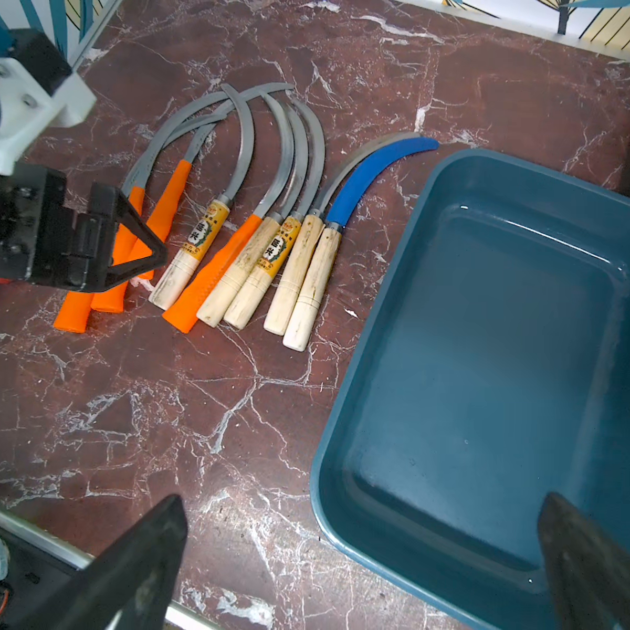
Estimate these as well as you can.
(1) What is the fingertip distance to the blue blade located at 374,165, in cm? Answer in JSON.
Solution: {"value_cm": 38.5}
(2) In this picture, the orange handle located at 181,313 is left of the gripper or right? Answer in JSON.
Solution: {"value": "left"}
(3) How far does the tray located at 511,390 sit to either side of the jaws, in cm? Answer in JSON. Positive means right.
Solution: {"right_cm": 14.8}
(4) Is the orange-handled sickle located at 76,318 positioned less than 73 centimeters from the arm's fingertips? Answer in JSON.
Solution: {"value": true}
